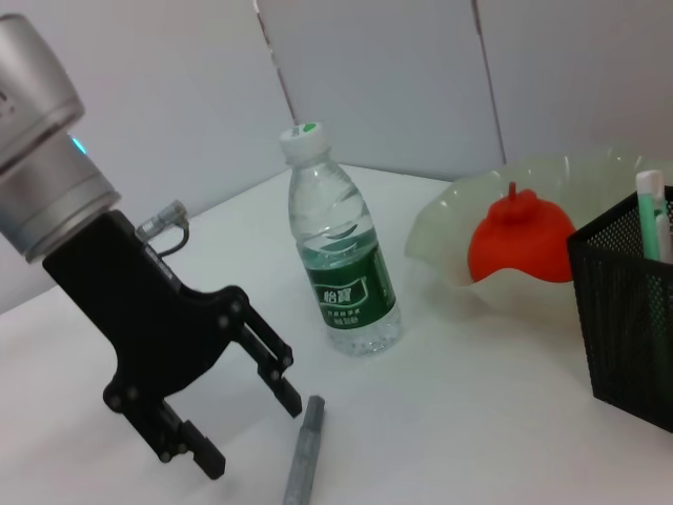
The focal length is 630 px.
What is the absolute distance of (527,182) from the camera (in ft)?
1.903

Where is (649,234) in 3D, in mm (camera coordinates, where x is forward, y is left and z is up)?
(349, -166, 11)

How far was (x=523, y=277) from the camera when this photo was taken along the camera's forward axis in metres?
0.416

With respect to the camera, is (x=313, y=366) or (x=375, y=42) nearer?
(x=313, y=366)

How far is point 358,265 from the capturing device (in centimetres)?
45.5

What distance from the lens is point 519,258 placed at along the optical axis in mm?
472

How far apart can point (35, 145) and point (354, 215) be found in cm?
21.2

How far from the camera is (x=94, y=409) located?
0.540 m

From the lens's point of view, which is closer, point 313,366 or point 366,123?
point 313,366

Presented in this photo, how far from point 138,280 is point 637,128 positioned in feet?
1.370

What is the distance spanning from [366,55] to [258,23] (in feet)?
0.746

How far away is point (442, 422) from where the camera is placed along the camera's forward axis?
0.403m

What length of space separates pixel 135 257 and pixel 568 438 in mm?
258

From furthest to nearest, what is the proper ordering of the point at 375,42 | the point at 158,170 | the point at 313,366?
the point at 158,170 > the point at 375,42 > the point at 313,366

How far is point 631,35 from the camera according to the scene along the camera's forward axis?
1.630 feet

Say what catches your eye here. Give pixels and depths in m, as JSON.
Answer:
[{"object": "upright bottle", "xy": [339, 259], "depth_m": 0.452}, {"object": "grey art knife", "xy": [304, 453], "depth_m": 0.403}]

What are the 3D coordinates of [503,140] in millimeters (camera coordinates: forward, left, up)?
(662, -165, 118)

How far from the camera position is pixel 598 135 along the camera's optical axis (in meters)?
0.566
